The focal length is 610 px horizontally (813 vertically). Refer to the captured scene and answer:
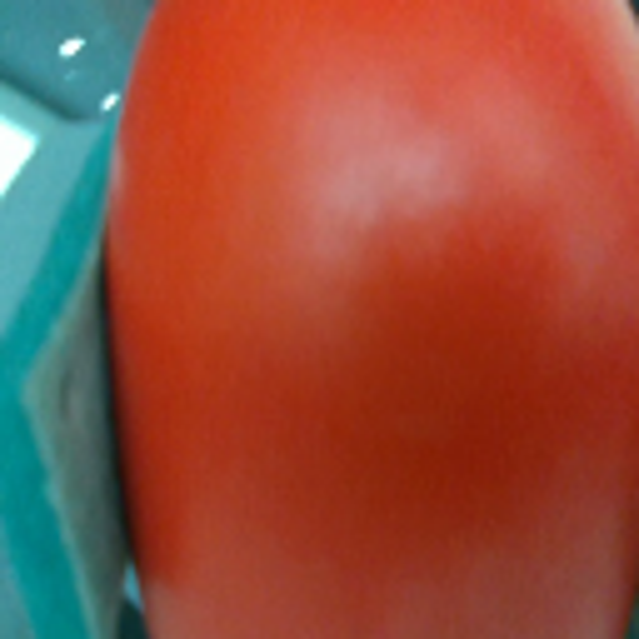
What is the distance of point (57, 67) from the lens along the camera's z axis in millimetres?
176
